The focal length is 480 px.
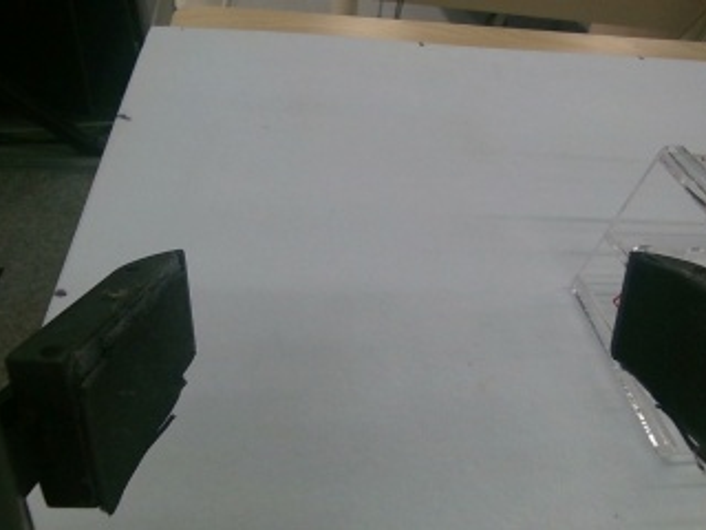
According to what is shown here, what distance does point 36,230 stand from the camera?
107.5 cm

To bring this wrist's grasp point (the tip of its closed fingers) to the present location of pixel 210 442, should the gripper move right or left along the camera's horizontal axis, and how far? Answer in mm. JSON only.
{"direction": "left", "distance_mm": 53}

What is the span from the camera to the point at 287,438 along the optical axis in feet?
0.492

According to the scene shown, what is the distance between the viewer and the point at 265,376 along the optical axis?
6.45 inches

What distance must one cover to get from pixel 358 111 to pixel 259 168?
0.277 feet

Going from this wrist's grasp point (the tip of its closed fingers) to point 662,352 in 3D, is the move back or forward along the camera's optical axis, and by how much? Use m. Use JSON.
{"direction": "back", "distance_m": 0.024}

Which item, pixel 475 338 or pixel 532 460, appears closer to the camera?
pixel 532 460

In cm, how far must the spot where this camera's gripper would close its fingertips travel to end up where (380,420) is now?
6.8

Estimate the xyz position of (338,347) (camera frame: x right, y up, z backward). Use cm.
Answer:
(-0.5, -3.0, -17.6)

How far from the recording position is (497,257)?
0.721ft

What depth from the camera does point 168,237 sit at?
20.2cm

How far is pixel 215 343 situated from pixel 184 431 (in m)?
0.033

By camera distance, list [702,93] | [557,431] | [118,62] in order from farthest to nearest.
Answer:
[118,62]
[702,93]
[557,431]

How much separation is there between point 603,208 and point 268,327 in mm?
192

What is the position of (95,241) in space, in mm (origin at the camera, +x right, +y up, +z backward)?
(-106, 10, -197)

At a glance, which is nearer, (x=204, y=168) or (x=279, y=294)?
(x=279, y=294)

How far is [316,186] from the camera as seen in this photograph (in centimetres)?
23.7

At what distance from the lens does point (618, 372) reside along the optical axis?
0.603ft

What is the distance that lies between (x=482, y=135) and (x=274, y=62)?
0.478ft

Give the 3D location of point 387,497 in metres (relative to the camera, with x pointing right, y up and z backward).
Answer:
(0.010, -0.069, -0.142)

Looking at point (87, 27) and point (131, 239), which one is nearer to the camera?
point (131, 239)

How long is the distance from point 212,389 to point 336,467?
4.7 cm

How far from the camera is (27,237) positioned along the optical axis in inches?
41.67

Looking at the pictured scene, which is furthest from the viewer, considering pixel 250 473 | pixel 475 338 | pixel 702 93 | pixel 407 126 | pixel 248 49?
pixel 702 93

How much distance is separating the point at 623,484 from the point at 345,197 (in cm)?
16.0

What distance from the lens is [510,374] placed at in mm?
178

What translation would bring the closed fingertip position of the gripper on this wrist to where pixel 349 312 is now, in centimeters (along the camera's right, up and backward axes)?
(-1.1, -1.7, -7.6)
